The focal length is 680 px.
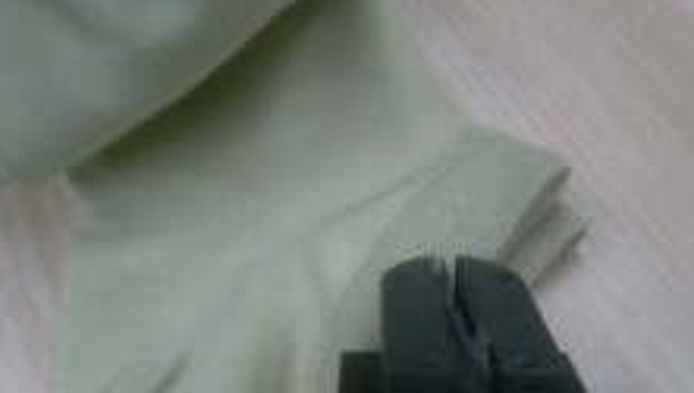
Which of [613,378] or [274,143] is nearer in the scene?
[613,378]

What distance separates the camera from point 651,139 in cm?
13.1

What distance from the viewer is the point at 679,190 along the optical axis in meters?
0.125

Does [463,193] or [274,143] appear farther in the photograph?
[274,143]

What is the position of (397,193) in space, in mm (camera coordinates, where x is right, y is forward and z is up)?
(9, 117, 0)

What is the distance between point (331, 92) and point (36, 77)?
0.053 meters

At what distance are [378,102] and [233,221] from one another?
0.117 ft

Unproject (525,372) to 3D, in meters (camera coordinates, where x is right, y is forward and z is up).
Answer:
(0.019, 0.071, -0.019)

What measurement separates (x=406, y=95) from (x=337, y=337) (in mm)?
54

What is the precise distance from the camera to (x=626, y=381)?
110 millimetres

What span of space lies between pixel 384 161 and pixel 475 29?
46 mm

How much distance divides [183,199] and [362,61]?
4.4 cm

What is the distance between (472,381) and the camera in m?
0.077

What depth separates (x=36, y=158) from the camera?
0.422ft

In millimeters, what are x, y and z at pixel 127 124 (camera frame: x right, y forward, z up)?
(-41, 132, 13)

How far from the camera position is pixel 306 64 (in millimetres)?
138

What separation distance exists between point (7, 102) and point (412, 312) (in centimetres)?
8.6

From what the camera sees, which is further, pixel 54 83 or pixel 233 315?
pixel 54 83

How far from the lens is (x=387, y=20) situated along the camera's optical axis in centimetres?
14.8

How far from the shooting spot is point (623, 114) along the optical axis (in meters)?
0.135

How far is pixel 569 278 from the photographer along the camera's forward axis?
0.375 feet
